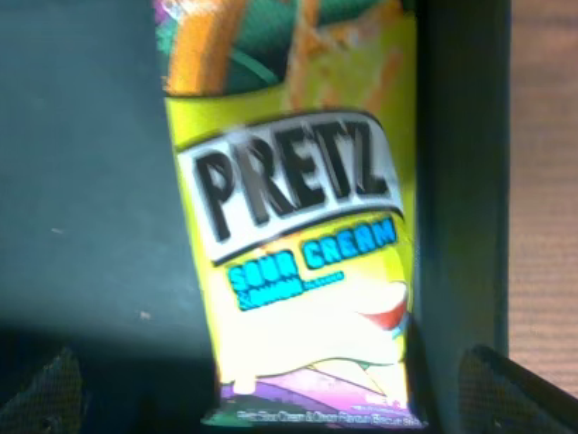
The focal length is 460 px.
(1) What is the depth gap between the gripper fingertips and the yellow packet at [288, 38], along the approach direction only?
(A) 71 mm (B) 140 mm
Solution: A
